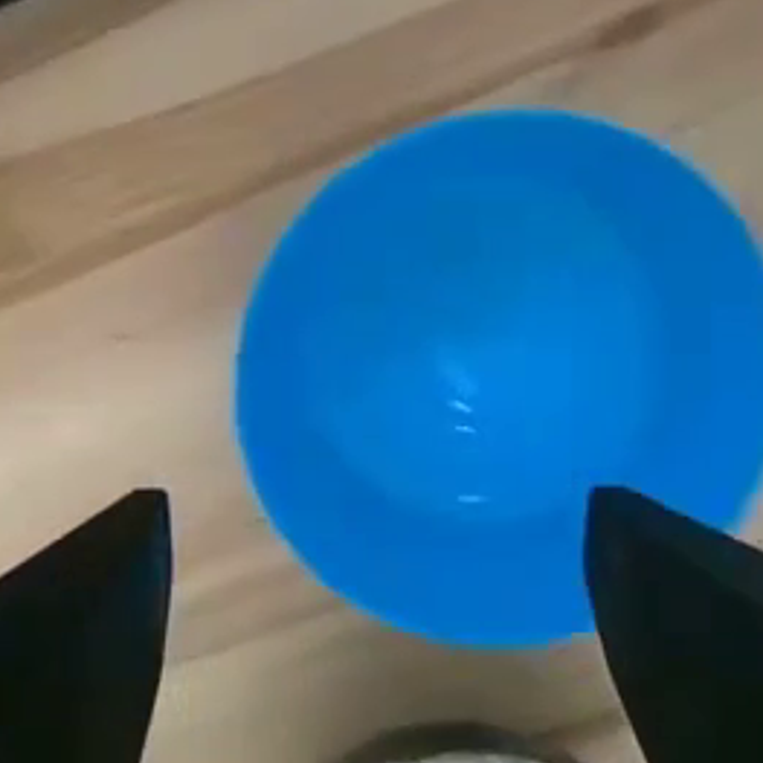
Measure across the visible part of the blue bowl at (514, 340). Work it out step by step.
True size: about 12.0 cm
Edge pixels: (280, 533), (730, 209)
Size in pixels = sqrt((730 - 280)^2 + (533 - 209)^2) = 555 px
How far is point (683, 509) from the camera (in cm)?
21.8
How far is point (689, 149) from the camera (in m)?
0.235
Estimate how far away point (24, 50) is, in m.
0.235
